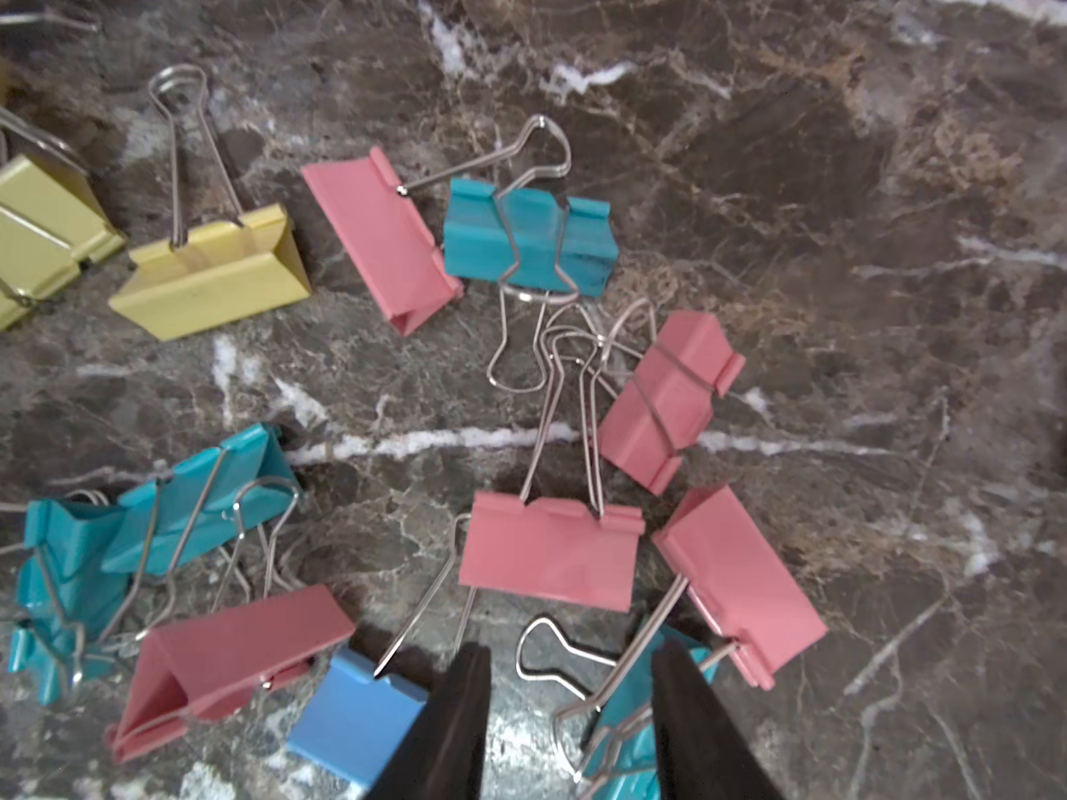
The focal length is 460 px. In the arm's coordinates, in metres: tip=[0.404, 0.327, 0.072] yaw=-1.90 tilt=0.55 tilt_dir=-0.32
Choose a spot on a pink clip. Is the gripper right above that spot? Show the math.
Pink clip: at (552, 554)
Going straight down, the gripper lands at: (567, 608)
Gap right in the image ≈ -0.004 m
Gap up in the image ≈ 0.015 m
Image right, in the arm's axes = (cos(yaw), sin(yaw)) = (cos(-1.90), sin(-1.90)) = (-0.323, -0.946)
Image up, in the arm's axes = (-sin(yaw), cos(yaw)) = (0.946, -0.323)
Move = gap right * image right + gap up * image up = -0.004 * (-0.323, -0.946) + 0.015 * (0.946, -0.323) = (0.015, -0.001) m
Goal = tip + move = (0.404, 0.327) + (0.015, -0.001) = (0.419, 0.326) m
Length of the move = sqrt(0.015^2 + (-0.001)^2) = 0.015 m
Lined up (within 0.02 m)? 0.015 < 0.02, so yes
